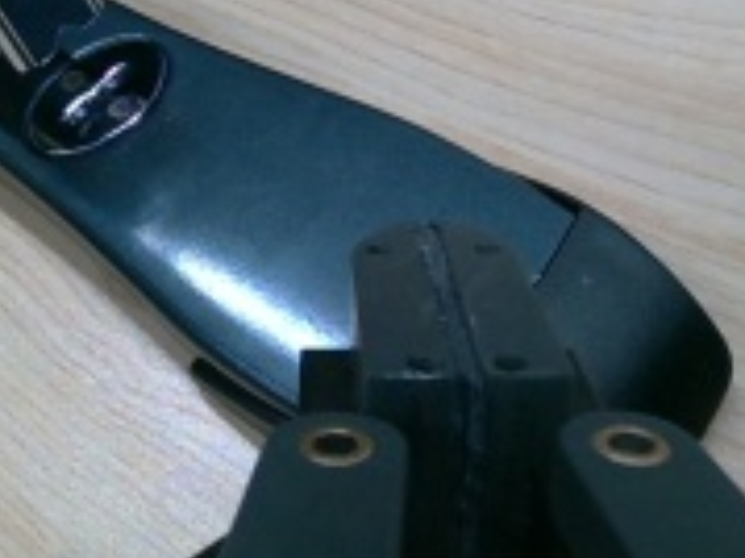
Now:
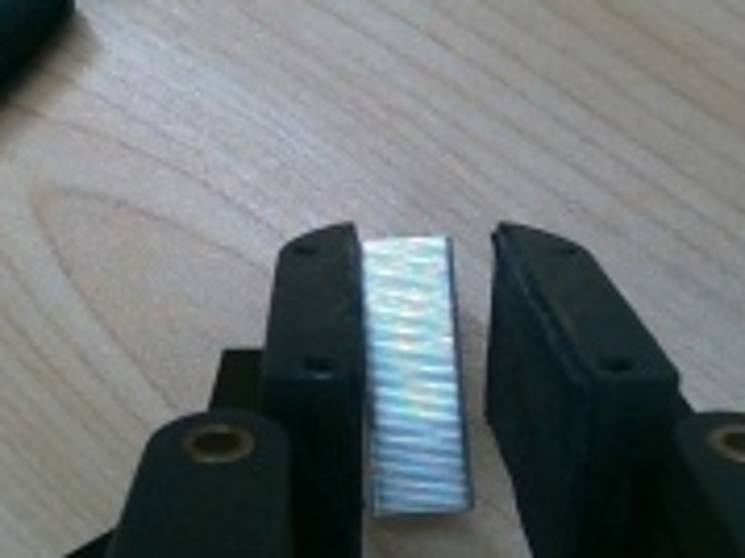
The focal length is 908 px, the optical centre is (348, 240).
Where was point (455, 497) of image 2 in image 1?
out of view
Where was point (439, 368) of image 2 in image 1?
out of view
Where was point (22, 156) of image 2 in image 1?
hidden
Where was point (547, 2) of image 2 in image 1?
out of view
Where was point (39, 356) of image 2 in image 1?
out of view
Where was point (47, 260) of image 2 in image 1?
out of view
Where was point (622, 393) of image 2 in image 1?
on the gripper
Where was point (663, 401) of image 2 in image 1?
on the gripper
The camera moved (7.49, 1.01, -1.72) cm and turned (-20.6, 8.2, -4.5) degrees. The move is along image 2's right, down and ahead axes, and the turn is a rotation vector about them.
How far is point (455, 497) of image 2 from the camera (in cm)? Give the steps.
Same point in image 1: out of view, so can't triangulate
Depth ≈ 10.2 cm
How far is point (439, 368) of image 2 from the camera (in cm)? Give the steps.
Same point in image 1: out of view, so can't triangulate
Depth ≈ 9.8 cm
